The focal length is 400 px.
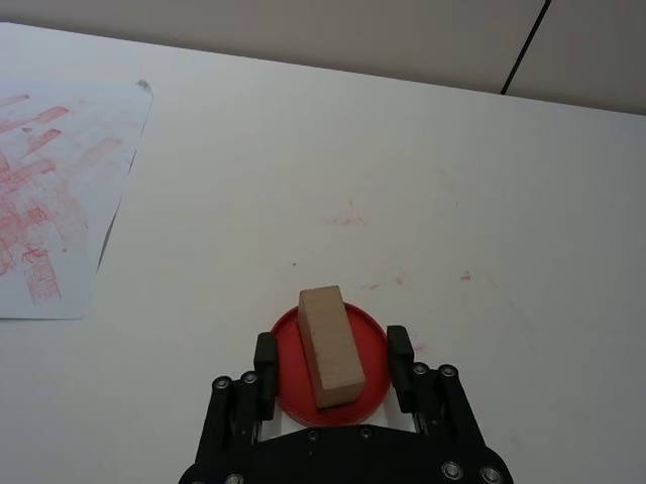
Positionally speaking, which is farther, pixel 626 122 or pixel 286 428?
pixel 626 122

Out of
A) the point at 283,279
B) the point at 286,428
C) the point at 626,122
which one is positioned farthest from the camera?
the point at 626,122

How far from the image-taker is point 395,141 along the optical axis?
309 millimetres

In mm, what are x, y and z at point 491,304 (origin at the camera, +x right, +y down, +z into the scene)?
(106, 40, 253)

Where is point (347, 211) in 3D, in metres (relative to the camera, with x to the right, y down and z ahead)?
(0.016, -0.021, 0.273)

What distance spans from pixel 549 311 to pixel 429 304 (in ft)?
0.272

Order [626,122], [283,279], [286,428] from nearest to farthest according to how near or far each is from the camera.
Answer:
[286,428], [283,279], [626,122]

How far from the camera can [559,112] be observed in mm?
360

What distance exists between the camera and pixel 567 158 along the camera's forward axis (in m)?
0.329

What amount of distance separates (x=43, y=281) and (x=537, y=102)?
1.347ft

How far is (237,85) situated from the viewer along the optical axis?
31.9cm

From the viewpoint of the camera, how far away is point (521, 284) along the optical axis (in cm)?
26.4

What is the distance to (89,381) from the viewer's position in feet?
0.654

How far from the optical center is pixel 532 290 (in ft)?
0.861

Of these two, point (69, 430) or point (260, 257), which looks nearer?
point (69, 430)

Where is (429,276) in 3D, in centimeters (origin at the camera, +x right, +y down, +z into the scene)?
(6.7, 2.3, 25.6)

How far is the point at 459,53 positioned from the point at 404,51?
5.2 centimetres

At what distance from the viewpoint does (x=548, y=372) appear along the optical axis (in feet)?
0.773

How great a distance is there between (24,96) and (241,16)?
0.181 metres

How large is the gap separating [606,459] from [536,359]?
0.058 metres

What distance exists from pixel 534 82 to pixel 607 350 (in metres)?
0.272

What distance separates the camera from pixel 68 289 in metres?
0.220

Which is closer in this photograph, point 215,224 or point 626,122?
point 215,224
